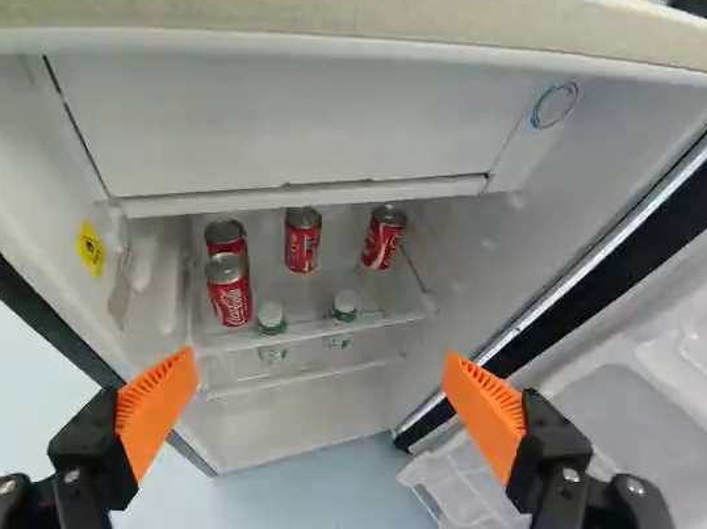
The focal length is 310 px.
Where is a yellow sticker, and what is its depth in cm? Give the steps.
Location: (91, 250)
Endpoints: (79, 231), (103, 266)
Size in pixels = sqrt((103 - 79)**2 + (266 - 231)**2) = 42 px
Actual size ~ 3.0 cm
Distance = focal length * actual size / size in pixels = 310 * 3.0 / 42 = 22.1 cm
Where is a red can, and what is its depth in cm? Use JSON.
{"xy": [228, 280], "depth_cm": 39.0}
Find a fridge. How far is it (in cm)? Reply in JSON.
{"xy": [535, 116], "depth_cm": 26.4}
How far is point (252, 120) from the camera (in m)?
0.207
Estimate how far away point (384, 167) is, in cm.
26.8
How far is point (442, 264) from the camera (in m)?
0.488
